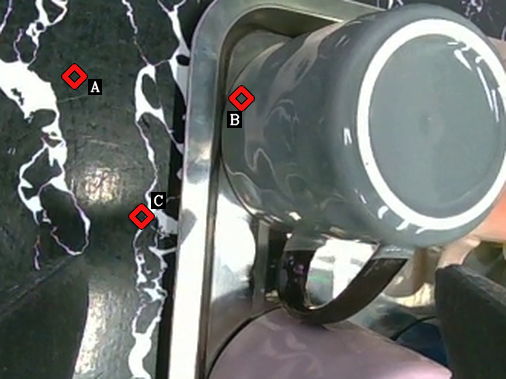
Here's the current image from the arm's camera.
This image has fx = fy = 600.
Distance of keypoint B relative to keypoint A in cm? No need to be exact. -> 7 centimetres
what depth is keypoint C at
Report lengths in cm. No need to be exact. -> 24 centimetres
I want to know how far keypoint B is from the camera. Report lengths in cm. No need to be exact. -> 25 centimetres
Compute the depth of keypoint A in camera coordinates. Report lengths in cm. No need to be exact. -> 23 centimetres
